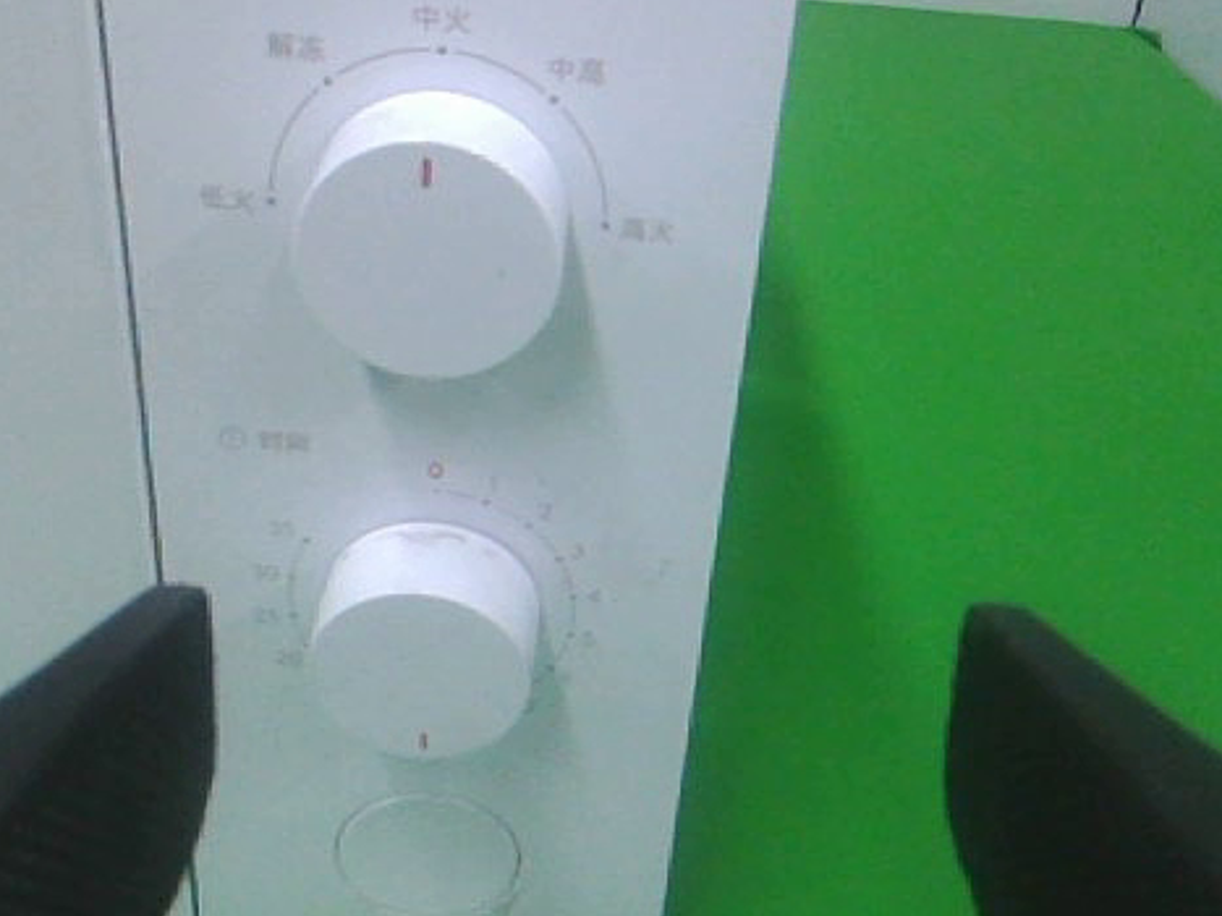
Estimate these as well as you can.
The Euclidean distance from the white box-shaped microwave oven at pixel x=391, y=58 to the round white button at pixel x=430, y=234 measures 2.5 centimeters.
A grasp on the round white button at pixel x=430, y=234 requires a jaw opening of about 3.5 centimeters.
